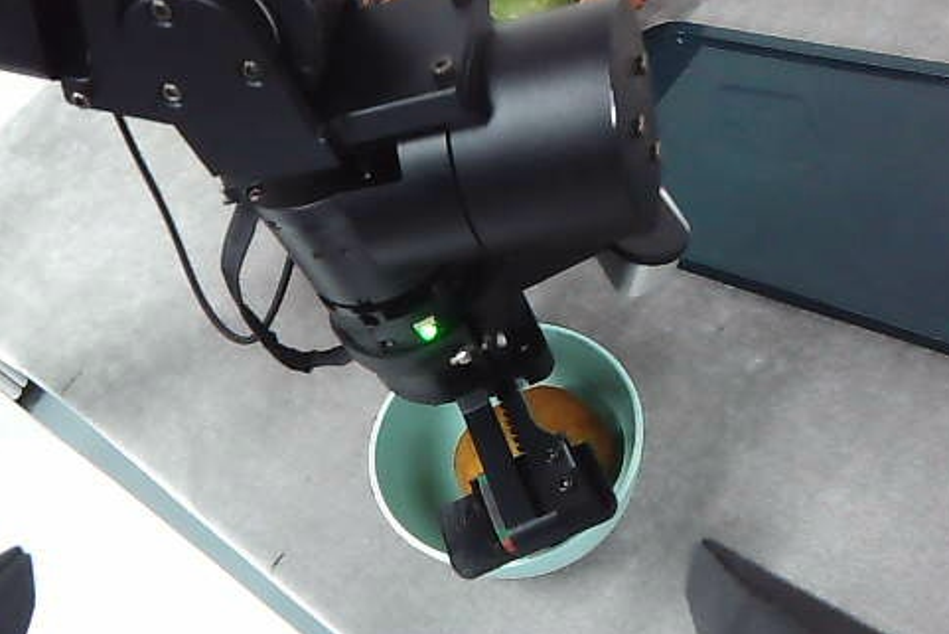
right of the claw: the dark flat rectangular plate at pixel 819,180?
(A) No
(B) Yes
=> B
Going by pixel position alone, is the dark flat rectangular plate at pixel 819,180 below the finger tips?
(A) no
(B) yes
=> A
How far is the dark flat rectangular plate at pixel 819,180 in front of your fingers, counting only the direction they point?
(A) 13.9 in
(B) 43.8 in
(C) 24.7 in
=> A
